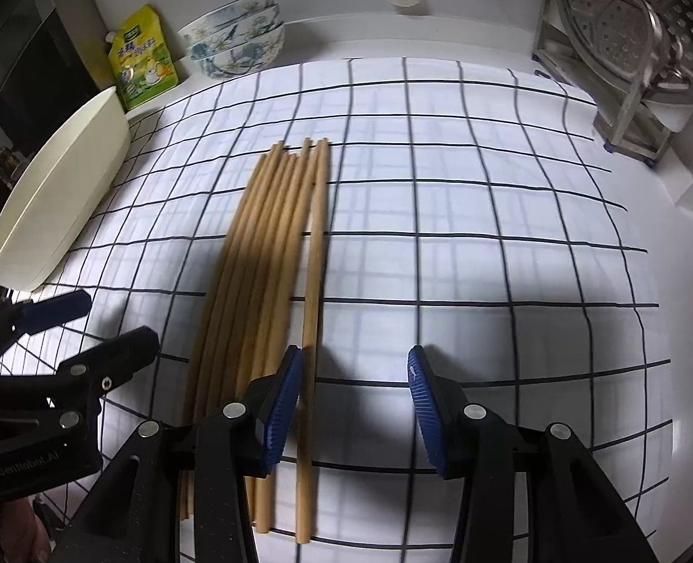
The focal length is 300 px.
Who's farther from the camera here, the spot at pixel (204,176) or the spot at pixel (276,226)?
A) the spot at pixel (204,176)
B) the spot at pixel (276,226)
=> A)
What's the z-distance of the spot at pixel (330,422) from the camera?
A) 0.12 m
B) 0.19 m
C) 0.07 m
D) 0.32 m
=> A)
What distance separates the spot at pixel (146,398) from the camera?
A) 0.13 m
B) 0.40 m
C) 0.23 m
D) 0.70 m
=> A)
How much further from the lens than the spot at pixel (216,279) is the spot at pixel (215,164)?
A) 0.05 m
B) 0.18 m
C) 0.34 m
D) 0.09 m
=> A)
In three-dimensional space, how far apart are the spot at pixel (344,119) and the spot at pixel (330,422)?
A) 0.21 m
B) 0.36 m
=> A)
